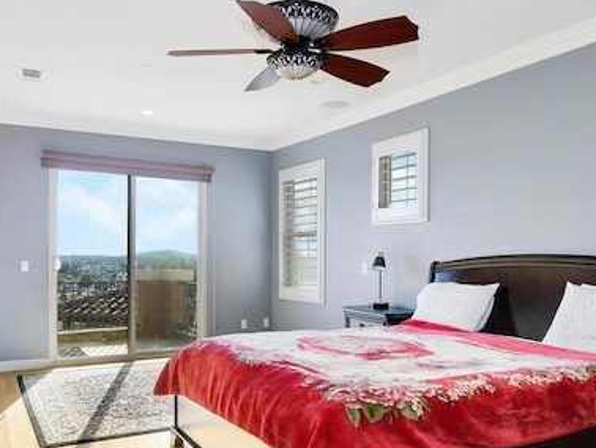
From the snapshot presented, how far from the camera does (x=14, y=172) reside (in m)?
5.98

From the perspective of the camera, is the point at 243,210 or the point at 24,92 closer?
the point at 24,92

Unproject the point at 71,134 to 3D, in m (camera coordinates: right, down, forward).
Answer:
(-2.48, -0.97, 6.31)

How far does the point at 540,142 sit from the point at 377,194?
175 centimetres

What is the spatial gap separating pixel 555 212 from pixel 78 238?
4825mm

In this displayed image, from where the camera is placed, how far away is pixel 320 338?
11.5ft

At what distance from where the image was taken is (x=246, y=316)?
23.6 ft

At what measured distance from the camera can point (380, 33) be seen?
2798 mm

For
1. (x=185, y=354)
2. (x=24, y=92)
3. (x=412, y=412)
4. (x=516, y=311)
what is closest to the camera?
(x=412, y=412)

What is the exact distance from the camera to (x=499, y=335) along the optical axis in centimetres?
393

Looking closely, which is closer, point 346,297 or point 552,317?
point 552,317

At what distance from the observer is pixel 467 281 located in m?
4.39

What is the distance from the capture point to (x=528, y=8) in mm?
3526

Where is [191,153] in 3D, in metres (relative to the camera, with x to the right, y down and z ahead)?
(-1.29, -0.84, 6.95)

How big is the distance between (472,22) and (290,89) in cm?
182

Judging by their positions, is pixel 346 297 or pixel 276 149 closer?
pixel 346 297

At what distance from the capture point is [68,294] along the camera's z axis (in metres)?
6.25

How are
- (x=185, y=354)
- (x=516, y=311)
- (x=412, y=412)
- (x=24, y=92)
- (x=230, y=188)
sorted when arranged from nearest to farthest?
(x=412, y=412) → (x=185, y=354) → (x=516, y=311) → (x=24, y=92) → (x=230, y=188)

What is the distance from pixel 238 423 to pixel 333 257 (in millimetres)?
3677

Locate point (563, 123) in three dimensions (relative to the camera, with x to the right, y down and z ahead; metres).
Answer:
(1.79, -0.67, 3.92)

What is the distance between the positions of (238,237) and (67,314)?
220 centimetres

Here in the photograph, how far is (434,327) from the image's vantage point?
407 centimetres

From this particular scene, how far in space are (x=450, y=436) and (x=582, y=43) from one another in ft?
9.47
